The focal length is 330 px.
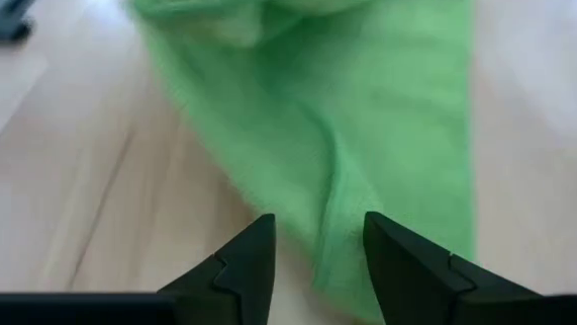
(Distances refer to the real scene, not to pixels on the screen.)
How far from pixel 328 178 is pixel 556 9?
26.3 centimetres

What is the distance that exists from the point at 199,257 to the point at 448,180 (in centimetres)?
11.9

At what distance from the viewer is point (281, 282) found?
0.418 ft

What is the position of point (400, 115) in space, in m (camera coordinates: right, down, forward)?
(0.061, -0.025, 0.178)

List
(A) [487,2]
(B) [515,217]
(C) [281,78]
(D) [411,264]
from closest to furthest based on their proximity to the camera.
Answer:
(D) [411,264] → (B) [515,217] → (C) [281,78] → (A) [487,2]

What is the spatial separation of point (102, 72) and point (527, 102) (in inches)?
10.20

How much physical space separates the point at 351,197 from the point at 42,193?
5.50 inches

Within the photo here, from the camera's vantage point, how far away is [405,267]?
75 millimetres

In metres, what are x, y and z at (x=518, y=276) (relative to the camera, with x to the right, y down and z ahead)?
(0.094, 0.047, 0.131)

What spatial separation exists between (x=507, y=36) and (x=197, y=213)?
24.8 cm

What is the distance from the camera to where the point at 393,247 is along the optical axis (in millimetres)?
81

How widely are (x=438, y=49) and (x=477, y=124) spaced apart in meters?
0.062

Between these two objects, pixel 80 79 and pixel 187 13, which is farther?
pixel 80 79

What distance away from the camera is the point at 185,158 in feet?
0.534

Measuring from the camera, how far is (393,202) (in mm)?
144

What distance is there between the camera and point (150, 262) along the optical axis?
131 millimetres

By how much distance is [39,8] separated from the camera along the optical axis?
242 mm

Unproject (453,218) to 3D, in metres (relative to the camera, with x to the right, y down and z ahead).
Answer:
(0.073, 0.025, 0.144)

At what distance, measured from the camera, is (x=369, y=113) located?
17.6cm

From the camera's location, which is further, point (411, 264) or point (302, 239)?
point (302, 239)

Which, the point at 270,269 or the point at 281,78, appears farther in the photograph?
the point at 281,78

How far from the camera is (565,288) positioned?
12.9 centimetres

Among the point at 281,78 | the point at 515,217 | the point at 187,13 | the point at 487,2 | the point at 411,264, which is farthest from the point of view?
the point at 487,2
